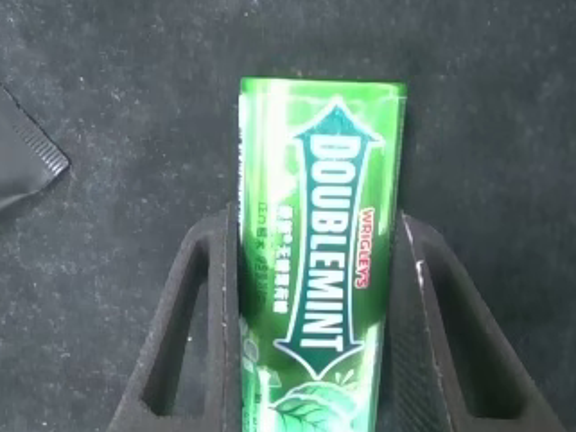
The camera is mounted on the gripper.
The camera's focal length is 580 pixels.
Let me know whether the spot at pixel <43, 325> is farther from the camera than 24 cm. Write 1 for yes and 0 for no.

0

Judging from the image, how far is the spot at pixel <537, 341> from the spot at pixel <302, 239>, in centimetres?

6.8 cm

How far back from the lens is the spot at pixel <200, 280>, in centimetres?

11.0 cm

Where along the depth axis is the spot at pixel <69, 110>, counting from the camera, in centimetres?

12.1 cm

